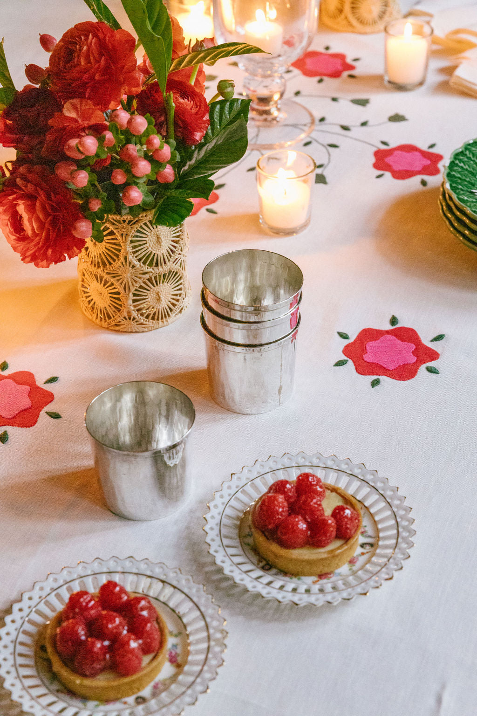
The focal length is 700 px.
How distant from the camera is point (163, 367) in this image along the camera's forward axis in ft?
2.75

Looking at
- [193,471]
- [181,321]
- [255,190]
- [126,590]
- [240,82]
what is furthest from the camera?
[240,82]

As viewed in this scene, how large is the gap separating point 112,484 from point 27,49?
3.20ft

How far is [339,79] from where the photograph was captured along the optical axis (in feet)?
4.78

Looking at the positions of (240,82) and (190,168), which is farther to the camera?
(240,82)

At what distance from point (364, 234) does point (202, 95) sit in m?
0.39

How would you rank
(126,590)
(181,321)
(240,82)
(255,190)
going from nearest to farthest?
(126,590) < (181,321) < (255,190) < (240,82)

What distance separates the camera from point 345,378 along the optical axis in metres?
0.81

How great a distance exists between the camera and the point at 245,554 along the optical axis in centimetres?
60

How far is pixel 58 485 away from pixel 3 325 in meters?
0.29

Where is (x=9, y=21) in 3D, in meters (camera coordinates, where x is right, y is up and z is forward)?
(-0.42, 0.62, 1.29)

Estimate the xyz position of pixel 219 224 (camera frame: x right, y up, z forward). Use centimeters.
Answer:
(-3, 20, 107)

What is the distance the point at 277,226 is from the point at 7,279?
0.40 meters

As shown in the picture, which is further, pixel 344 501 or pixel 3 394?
pixel 3 394

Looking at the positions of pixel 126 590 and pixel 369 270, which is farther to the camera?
pixel 369 270

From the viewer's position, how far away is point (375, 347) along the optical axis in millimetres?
856

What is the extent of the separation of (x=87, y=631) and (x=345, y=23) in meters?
1.51

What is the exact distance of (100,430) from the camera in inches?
27.0

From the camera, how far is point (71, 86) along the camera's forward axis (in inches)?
25.2

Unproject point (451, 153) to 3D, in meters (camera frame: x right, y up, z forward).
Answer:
(0.34, 0.33, 1.12)

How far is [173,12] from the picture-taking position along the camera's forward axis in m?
1.48

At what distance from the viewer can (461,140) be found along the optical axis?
125cm

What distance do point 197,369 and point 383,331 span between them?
0.79ft
